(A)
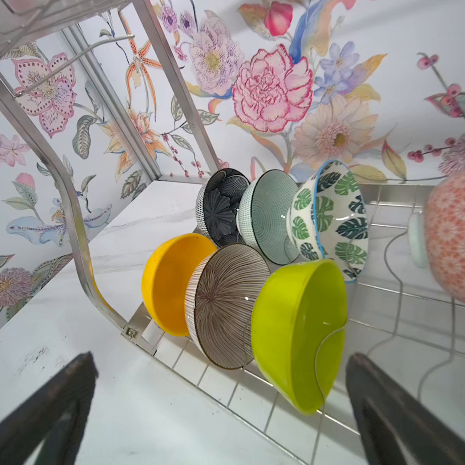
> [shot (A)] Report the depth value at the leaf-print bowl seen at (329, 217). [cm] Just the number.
33.0
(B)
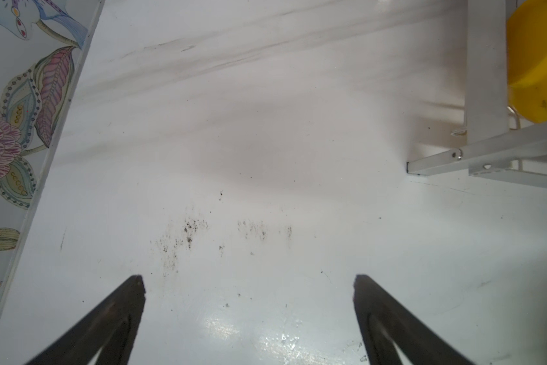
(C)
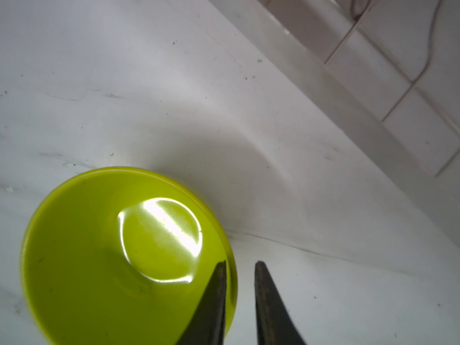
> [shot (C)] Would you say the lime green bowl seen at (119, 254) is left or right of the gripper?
left
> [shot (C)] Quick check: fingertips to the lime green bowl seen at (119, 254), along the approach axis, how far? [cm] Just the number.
3.7
